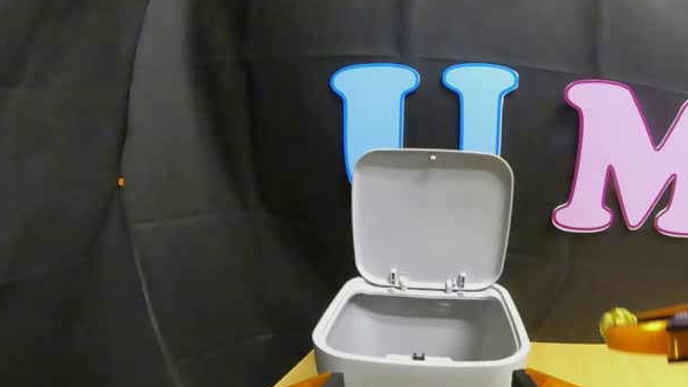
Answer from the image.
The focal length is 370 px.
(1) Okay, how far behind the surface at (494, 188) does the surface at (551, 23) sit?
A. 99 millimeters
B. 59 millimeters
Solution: A
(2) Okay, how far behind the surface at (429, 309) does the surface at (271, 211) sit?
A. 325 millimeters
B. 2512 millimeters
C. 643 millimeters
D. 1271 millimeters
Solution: A
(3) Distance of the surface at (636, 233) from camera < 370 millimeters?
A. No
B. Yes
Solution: A
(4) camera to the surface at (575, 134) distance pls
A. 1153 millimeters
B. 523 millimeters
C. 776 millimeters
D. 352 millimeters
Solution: B
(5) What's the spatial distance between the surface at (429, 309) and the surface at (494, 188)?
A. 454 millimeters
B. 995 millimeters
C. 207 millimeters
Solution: C
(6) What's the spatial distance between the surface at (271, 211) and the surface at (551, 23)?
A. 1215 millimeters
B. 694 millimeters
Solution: B
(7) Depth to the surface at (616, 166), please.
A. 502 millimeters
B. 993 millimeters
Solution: A
